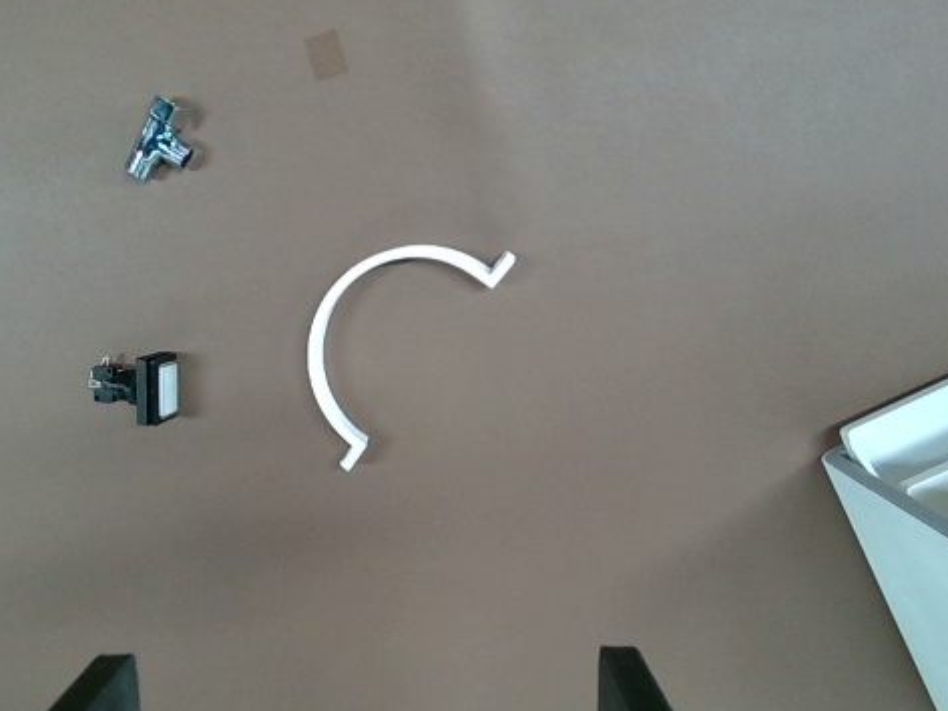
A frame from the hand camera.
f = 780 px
In the plane at right angles to the fingers, the tool must move to align with the white curved strip by 6 cm right and 10 cm up.
The axial distance from the jaws to the white curved strip is 40 cm.
